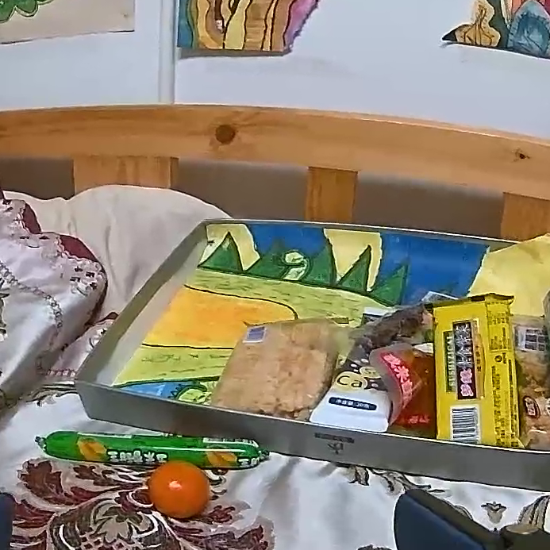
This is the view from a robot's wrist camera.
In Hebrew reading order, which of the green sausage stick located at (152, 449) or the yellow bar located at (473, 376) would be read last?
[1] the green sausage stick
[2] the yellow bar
[1]
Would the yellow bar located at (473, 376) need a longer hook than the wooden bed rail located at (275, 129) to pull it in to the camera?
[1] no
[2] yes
[1]
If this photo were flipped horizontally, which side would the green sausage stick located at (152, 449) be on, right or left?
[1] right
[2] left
[1]
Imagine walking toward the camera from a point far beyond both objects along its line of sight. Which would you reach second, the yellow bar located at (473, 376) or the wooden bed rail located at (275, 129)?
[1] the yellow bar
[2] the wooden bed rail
[1]
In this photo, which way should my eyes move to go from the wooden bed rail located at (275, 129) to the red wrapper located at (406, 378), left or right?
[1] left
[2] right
[2]
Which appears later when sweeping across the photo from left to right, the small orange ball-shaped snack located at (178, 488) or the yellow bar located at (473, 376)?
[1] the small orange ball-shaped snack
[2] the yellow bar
[2]
